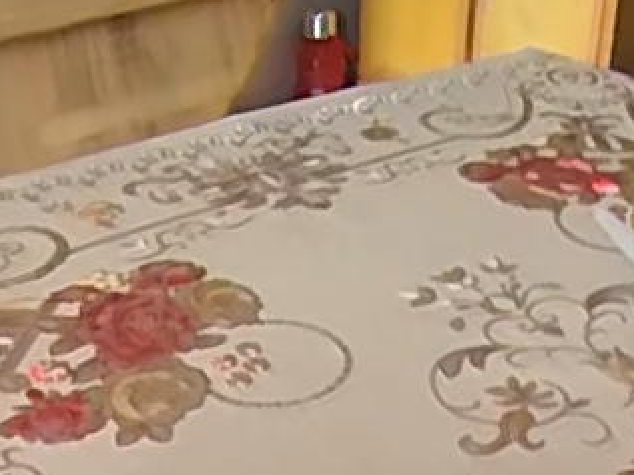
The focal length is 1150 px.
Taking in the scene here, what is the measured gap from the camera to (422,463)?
524mm

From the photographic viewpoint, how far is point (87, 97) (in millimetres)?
1696

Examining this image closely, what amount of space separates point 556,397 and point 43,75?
3.898ft

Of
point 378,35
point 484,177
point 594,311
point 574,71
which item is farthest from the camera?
point 378,35

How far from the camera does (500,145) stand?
0.877 meters

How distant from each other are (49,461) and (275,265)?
208mm

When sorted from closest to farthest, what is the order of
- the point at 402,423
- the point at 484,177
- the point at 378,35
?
the point at 402,423 < the point at 484,177 < the point at 378,35

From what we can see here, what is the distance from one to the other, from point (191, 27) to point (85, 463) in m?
1.329

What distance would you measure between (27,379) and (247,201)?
9.14 inches

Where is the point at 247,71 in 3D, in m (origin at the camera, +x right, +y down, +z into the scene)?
(-0.115, -0.278, 1.911)

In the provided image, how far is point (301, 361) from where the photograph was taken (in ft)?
1.968

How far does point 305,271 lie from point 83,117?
1.092 metres

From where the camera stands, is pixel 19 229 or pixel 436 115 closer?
pixel 19 229

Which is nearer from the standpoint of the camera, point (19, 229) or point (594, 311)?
point (594, 311)

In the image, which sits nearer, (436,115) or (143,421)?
(143,421)

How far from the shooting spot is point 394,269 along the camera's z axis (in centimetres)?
68.5

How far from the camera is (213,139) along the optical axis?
0.873 meters

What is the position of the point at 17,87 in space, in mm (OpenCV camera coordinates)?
(-416, -209, 1600)

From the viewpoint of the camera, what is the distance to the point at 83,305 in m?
0.654

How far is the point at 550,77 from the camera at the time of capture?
1.012 m

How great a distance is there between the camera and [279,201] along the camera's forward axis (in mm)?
781

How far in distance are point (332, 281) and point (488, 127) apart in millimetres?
290

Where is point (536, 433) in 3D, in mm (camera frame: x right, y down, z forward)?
(105, 93, 546)
